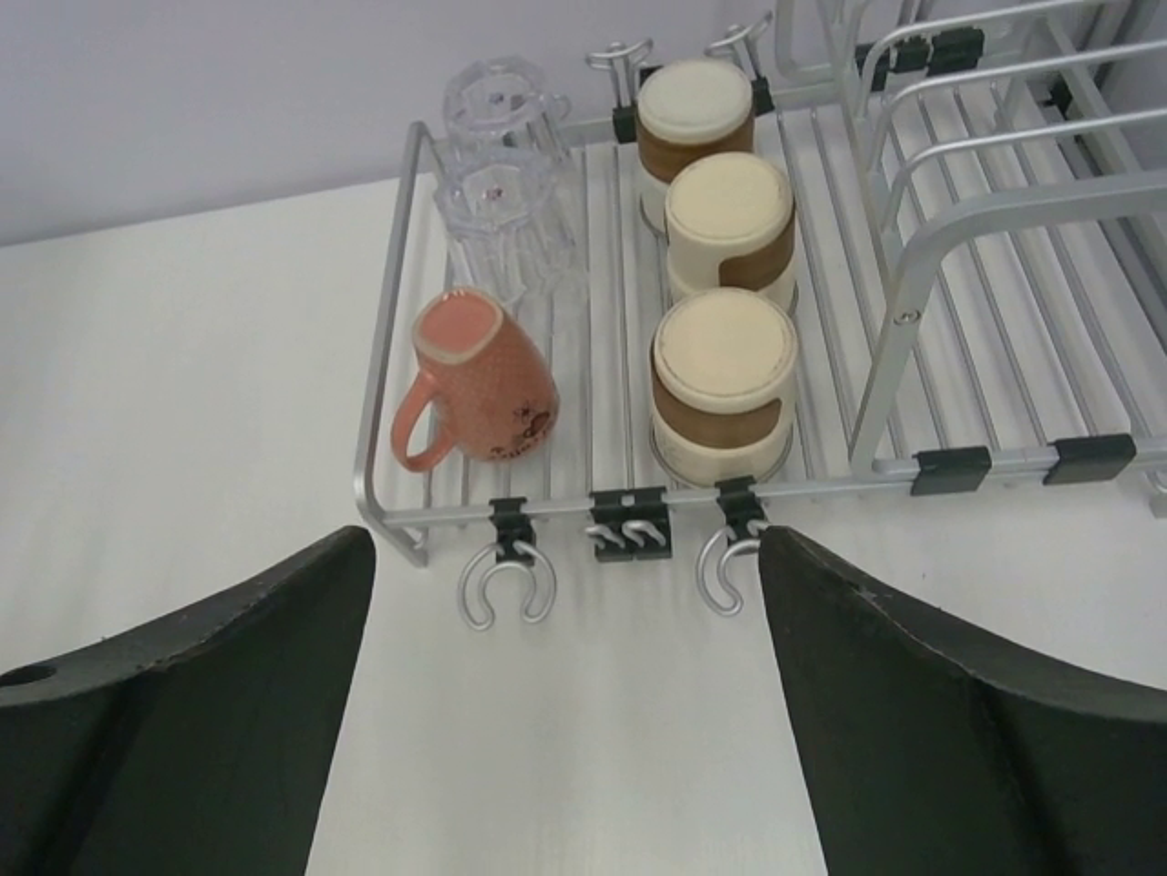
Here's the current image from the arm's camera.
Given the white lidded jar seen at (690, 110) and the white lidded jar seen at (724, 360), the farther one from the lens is the white lidded jar seen at (690, 110).
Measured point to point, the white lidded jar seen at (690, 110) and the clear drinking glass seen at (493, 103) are 12.1 centimeters apart.
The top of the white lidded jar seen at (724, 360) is 12.6 centimeters above the work surface.
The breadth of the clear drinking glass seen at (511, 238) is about 6.5 centimeters.
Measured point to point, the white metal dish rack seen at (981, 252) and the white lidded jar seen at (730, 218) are 22.2 centimeters apart.
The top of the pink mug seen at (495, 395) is 13.2 centimeters above the work surface.
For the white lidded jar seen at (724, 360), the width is 6.6 centimeters.
